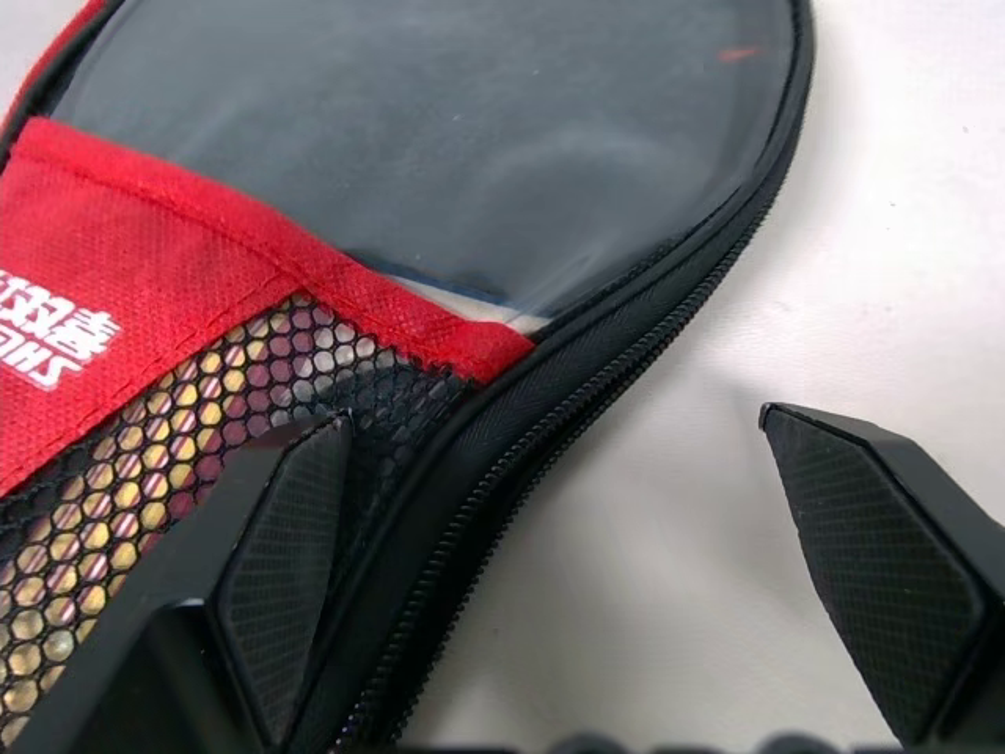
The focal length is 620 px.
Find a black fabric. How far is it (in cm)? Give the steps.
Position in the image: (497, 150)
Endpoints: (165, 157), (756, 157)
Apparent size = 756 - 165 = 591 px
True size ≈ 12.2 cm
Depth = focal length · true size / apparent size = 620 · 12.2 / 591 = 12.8 cm
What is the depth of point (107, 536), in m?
0.094
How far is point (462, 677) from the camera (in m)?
0.105
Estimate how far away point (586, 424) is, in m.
0.105
